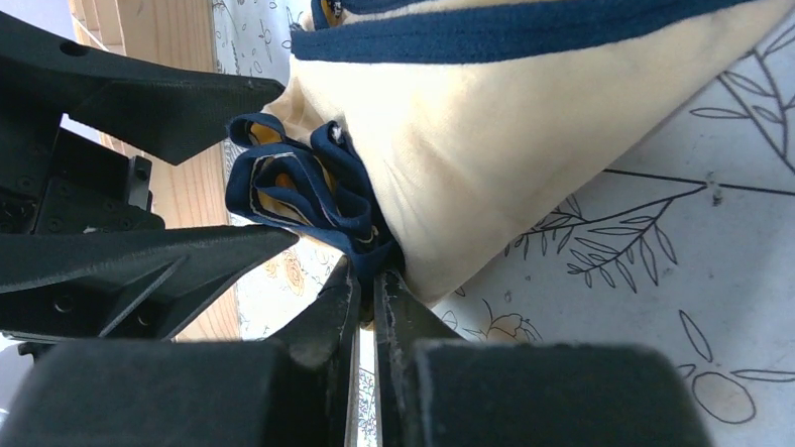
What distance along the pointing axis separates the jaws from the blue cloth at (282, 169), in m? roughly 0.020 m
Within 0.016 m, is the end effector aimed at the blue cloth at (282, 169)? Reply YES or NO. NO
